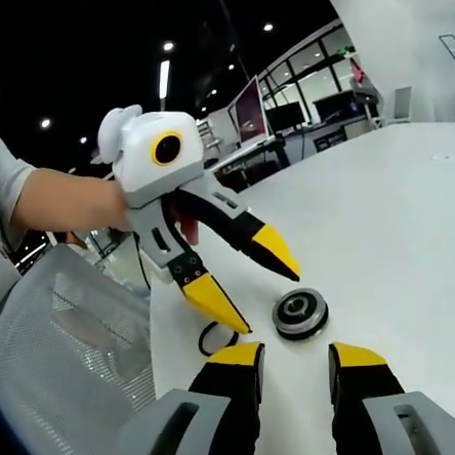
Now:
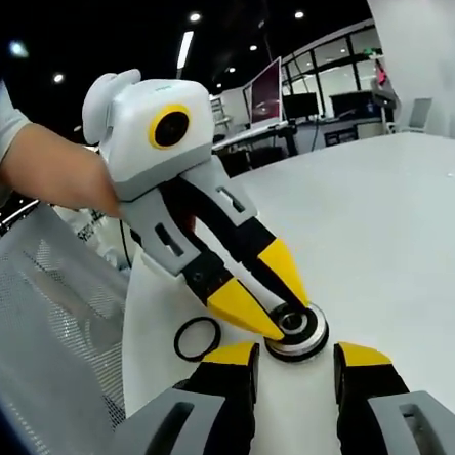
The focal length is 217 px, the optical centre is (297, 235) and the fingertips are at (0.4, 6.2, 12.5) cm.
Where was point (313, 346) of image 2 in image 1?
[314, 323]
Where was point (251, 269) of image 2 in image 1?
[249, 253]
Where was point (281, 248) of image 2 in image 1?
[272, 231]
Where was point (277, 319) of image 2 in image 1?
[281, 306]
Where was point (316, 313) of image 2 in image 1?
[315, 296]
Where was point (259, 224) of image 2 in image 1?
[251, 216]
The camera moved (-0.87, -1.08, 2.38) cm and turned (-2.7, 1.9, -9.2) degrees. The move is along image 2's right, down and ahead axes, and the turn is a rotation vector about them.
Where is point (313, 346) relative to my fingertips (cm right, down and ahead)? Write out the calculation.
Same point in image 1: (314, 323)
Lens distortion: too large to triangulate
Depth ≈ 11.6 cm
Right of the camera ≈ 1.0 cm
Down from the camera ≈ 6.6 cm
From the fingertips = (right, down, depth) - fingertips = (1.0, 6.6, 11.6) - (0.4, 6.2, 12.5) = (0.6, 0.4, -0.9) cm
Is that point where the fingertips would close? yes
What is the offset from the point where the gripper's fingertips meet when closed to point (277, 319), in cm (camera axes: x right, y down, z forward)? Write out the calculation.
Same point in image 1: (281, 306)
Lens distortion: small
Corrected for the turn = (281, 306) rotated by (2.7, -1.9, 9.2) degrees = (264, 291)
Disparity in y = 291 - 319 = -28 px
Pixels from centre = 291 - 235 = 56 px
Depth = (focal length * move down - pixels from centre * move ahead) / disparity = (217 * (-1.08) - 56 * 2.38) / (-28) = (-234.36 - 133.28) / (-28) = -367.64 / (-28) = 13.1 cm
Right of the camera ≈ -1.3 cm
Down from the camera ≈ 5.3 cm
From the fingertips = (right, down, depth) - fingertips = (-1.3, 5.3, 13.1) - (0.4, 6.2, 12.5) = (-1.7, -0.9, 0.6) cm
Is that point where the fingertips would close? maybe
